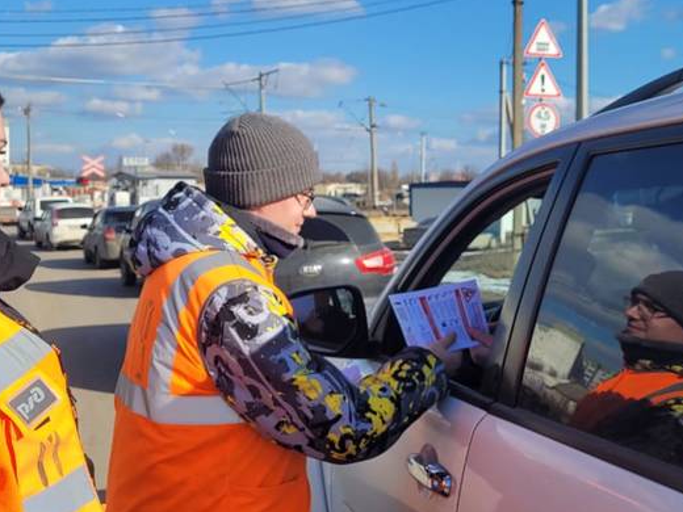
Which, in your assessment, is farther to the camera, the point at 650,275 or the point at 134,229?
the point at 134,229

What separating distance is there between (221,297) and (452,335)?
0.74 meters

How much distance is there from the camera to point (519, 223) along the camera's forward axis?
26.9 ft

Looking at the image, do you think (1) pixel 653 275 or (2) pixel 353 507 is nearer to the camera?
(1) pixel 653 275

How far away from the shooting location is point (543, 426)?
166 cm

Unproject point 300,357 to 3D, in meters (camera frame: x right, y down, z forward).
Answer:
(-0.09, 0.21, 1.71)

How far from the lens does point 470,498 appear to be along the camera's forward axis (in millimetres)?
1754

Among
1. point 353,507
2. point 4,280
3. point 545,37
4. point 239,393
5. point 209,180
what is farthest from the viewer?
point 545,37

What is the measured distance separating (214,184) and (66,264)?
72.7 ft

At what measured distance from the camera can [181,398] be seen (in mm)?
1784

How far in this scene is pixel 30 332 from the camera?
138cm

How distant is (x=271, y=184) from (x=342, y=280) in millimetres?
5702

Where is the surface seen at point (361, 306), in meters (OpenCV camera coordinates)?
(0.06, 0.16, 2.51)

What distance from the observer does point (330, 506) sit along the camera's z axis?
8.97 ft

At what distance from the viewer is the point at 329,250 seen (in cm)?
778

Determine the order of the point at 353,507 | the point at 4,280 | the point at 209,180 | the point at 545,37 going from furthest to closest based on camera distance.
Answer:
1. the point at 545,37
2. the point at 353,507
3. the point at 209,180
4. the point at 4,280

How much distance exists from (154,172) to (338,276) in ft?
136

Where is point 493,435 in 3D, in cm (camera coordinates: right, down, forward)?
(32, 38, 175)

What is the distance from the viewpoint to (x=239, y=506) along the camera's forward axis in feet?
6.04

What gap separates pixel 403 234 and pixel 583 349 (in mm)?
6598

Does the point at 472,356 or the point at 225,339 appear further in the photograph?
the point at 472,356

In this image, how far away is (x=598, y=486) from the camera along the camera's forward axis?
4.62 feet

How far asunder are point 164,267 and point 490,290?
8.09 ft
